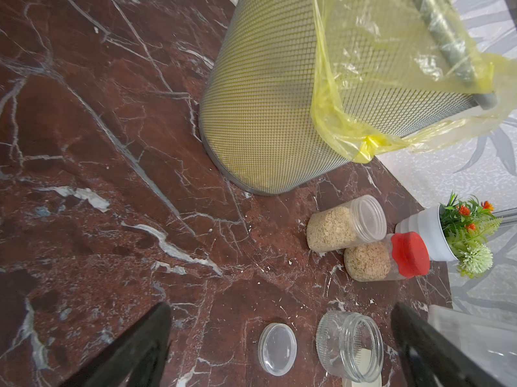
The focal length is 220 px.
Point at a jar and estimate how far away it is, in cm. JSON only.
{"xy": [350, 224], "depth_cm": 31.8}
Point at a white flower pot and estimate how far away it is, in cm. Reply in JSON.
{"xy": [423, 222], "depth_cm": 52.6}
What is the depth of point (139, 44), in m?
0.31
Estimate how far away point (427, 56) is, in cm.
12.3
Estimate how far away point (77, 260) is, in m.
0.21
